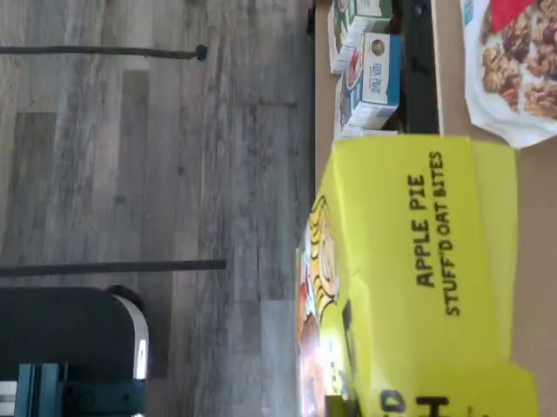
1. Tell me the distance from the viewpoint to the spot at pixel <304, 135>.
112.5 cm.
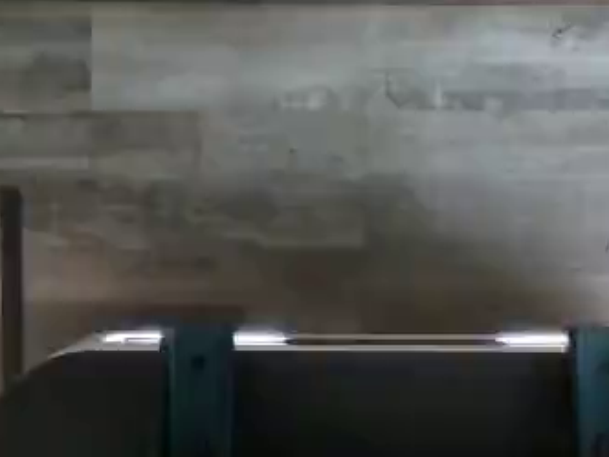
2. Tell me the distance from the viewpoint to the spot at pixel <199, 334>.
64.4 cm.
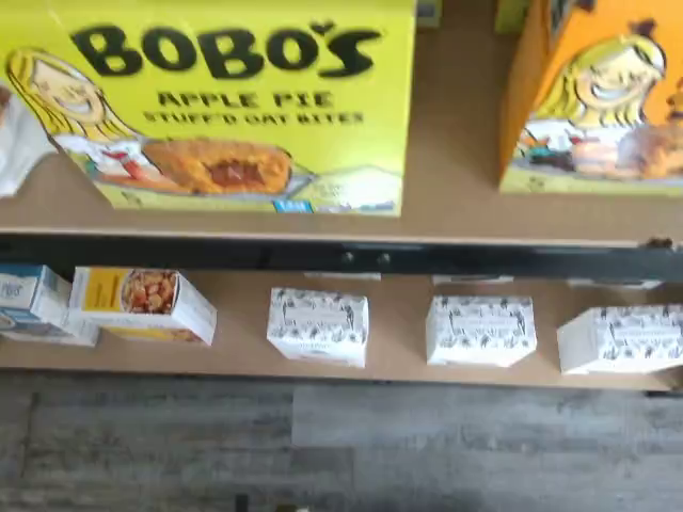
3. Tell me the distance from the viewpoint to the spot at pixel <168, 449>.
102.3 cm.
